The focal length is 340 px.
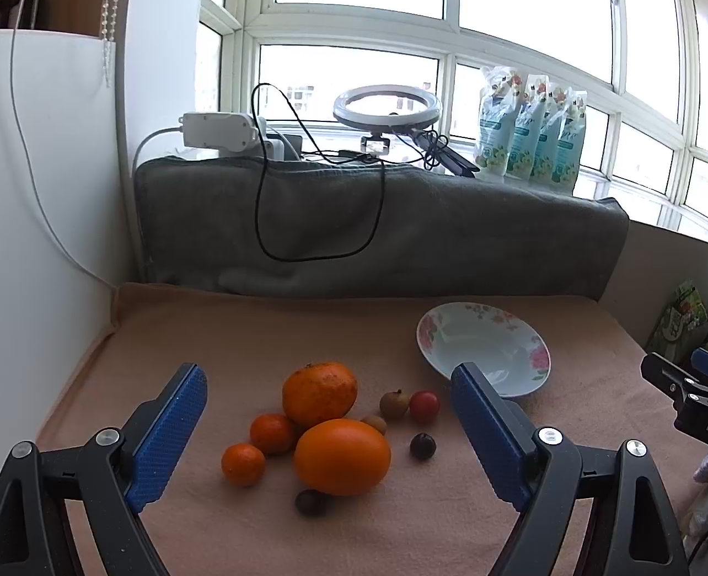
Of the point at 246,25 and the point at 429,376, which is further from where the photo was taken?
the point at 246,25

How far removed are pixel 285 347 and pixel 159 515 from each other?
248 mm

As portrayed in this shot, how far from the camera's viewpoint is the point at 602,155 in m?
1.201

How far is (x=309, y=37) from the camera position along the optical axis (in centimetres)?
90.2

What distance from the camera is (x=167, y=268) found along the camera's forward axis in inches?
17.23

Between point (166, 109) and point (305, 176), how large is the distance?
0.319 metres

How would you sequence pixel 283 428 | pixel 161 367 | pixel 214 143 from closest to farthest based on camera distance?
1. pixel 283 428
2. pixel 161 367
3. pixel 214 143

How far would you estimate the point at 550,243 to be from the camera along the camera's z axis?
484 millimetres

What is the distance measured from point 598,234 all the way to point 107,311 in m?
0.790

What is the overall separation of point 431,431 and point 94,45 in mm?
578

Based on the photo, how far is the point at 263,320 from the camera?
440 mm

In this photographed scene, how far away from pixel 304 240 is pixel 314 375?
0.663 ft

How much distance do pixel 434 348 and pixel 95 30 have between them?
1.904 ft

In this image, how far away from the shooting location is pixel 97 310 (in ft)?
1.137

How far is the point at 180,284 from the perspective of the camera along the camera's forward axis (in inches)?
17.69

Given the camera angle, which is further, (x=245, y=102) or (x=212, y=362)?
(x=245, y=102)

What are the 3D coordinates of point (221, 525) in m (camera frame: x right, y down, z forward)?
(-0.100, 0.189, 0.204)

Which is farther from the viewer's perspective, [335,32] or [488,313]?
[335,32]

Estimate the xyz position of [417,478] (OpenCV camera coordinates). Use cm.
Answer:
(5.9, 16.9, 26.5)

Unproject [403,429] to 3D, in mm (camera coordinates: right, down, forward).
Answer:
(51, 141, 315)

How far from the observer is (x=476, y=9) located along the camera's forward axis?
87.9cm

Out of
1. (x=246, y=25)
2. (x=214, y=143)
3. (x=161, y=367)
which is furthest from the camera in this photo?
(x=246, y=25)

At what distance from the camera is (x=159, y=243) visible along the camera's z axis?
0.423 meters
